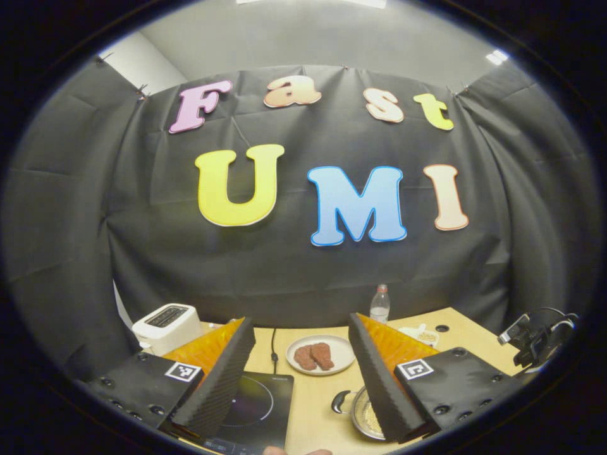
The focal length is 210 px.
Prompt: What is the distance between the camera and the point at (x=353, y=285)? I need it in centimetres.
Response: About 70.9 centimetres

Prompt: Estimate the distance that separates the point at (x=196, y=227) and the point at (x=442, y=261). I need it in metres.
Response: About 0.995 metres

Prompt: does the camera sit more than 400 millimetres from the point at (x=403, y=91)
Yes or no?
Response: Yes

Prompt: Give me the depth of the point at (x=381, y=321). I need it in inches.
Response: About 21.7 inches

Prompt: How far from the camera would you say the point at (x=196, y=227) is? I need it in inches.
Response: About 26.9 inches

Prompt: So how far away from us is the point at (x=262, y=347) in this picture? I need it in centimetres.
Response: About 56.0 centimetres

